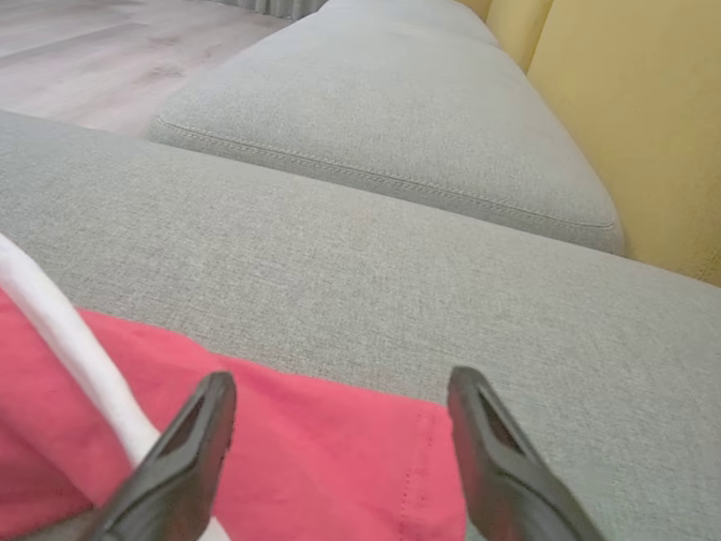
- pixel (556,109) camera depth: 108.3 cm
- pixel (79,407) camera depth: 13.5 cm
- the leg hem seen at (388,472) camera depth: 15.7 cm
- pixel (681,222) camera depth: 55.4 cm
- pixel (96,69) camera depth: 180.1 cm
- pixel (505,91) camera depth: 89.4 cm
- farther of pixel (346,498) and pixel (485,124): pixel (485,124)
